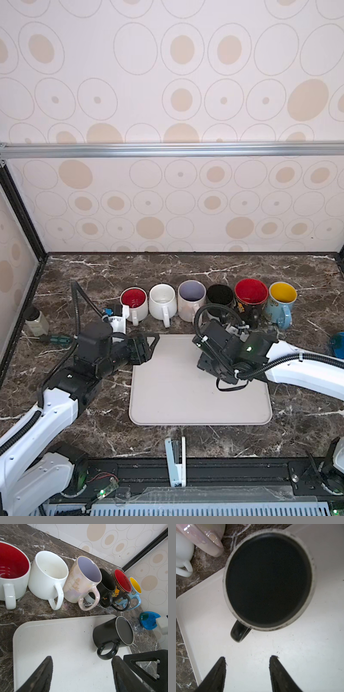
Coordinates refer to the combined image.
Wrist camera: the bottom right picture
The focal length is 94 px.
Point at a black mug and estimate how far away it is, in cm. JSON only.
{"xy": [268, 580], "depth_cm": 7.9}
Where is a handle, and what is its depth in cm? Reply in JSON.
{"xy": [239, 632], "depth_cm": 11.1}
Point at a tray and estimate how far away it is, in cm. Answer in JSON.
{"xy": [332, 640], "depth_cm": 14.5}
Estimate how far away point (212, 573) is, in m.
0.216
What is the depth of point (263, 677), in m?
0.191
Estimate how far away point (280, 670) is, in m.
0.072
